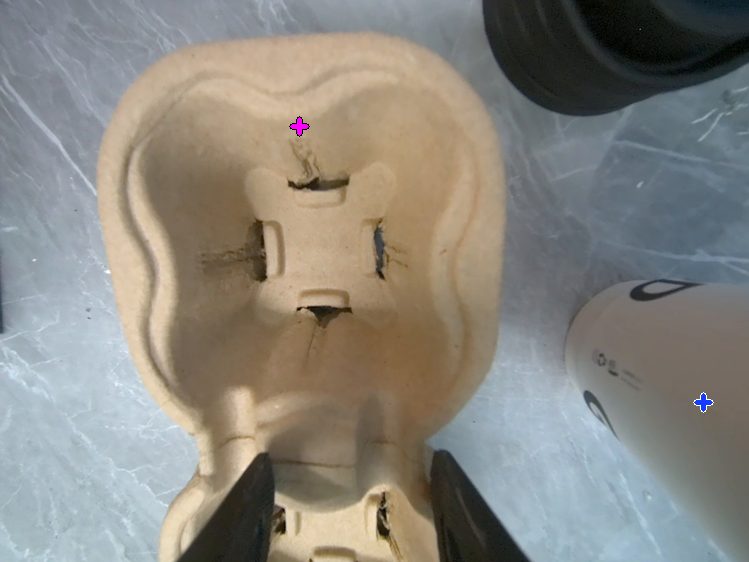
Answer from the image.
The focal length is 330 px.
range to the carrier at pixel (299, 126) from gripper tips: 0.090 m.
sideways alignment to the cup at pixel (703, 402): Right by 0.097 m.
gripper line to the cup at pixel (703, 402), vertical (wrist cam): Up by 0.020 m.
